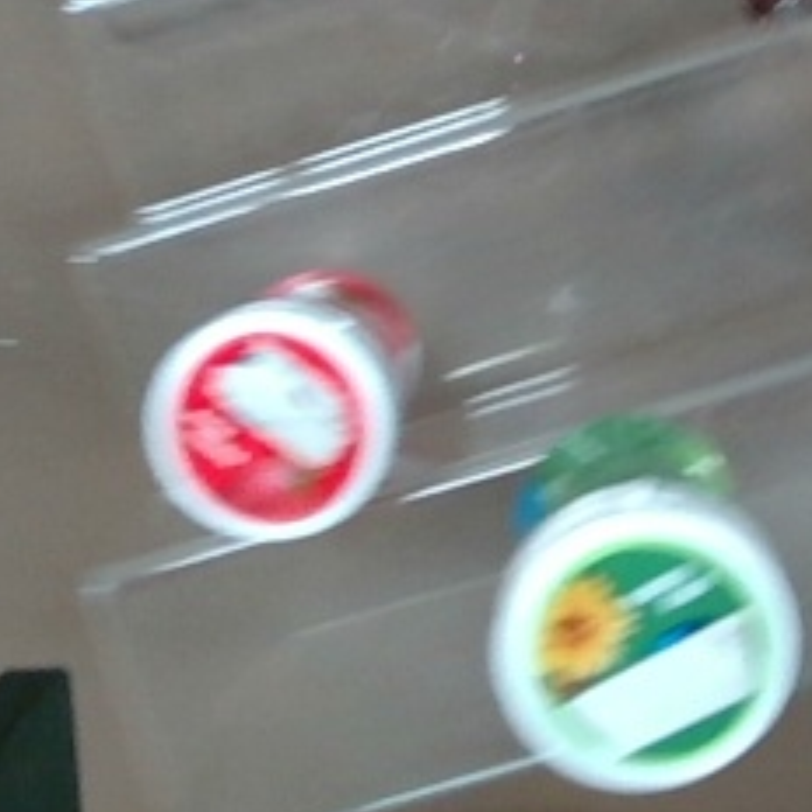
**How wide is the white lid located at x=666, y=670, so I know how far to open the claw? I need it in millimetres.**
58 mm

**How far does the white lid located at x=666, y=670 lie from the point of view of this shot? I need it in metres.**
0.251 m

